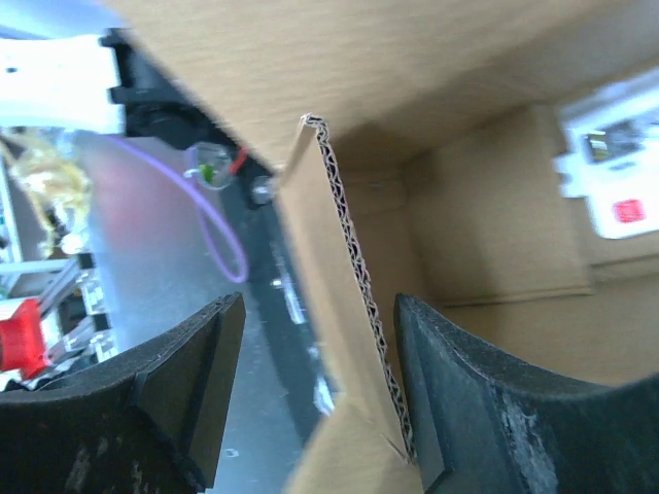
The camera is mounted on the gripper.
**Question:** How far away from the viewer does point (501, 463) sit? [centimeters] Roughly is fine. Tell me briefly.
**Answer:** The estimated depth of point (501, 463) from the camera is 6 centimeters.

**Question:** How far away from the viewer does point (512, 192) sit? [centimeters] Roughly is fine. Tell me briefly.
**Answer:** The estimated depth of point (512, 192) from the camera is 28 centimeters.

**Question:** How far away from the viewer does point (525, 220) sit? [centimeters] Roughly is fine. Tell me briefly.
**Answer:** The estimated depth of point (525, 220) from the camera is 28 centimeters.

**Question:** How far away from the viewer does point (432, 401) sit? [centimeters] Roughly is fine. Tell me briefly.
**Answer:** The estimated depth of point (432, 401) from the camera is 10 centimeters.

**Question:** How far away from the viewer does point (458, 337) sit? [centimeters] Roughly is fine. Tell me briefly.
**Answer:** The estimated depth of point (458, 337) from the camera is 10 centimeters.

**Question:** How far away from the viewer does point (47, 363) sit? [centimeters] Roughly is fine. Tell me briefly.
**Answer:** The estimated depth of point (47, 363) from the camera is 86 centimeters.

